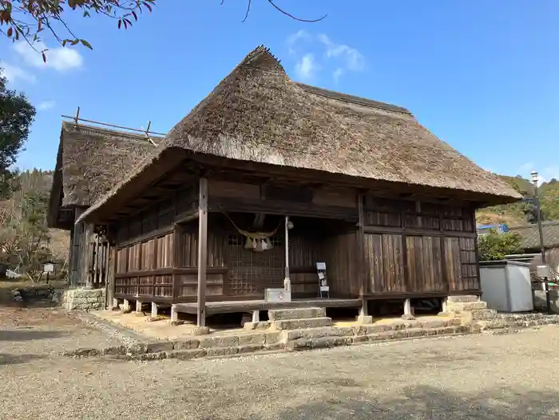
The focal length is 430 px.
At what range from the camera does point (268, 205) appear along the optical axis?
9.13 metres

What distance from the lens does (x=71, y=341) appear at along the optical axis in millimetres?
8297

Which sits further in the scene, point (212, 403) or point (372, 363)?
point (372, 363)

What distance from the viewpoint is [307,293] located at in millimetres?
11320

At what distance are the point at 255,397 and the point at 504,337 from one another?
24.6 ft

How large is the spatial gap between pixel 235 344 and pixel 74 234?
1178cm

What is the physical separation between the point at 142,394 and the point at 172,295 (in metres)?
4.81

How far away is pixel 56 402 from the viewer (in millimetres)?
4336

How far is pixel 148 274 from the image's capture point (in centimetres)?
1133

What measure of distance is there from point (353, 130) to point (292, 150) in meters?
3.10

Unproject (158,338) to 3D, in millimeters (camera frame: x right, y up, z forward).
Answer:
(-2123, -2242, 7605)

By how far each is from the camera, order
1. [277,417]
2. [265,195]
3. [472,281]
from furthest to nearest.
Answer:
1. [472,281]
2. [265,195]
3. [277,417]

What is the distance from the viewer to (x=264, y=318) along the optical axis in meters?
9.87

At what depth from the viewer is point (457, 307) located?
1105cm

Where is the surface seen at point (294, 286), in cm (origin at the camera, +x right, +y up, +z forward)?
(38, -198, 1121)

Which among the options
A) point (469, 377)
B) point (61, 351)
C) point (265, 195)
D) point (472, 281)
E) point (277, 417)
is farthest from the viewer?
point (472, 281)

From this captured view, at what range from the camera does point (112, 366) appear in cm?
614

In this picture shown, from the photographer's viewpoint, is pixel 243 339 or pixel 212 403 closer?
pixel 212 403

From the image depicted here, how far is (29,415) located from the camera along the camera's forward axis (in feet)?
13.0

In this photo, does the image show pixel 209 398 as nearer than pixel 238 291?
Yes

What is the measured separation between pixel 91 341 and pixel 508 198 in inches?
413

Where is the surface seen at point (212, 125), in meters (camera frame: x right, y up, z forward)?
(-1.24, 1.56, 7.99)

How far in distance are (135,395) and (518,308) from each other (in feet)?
40.8
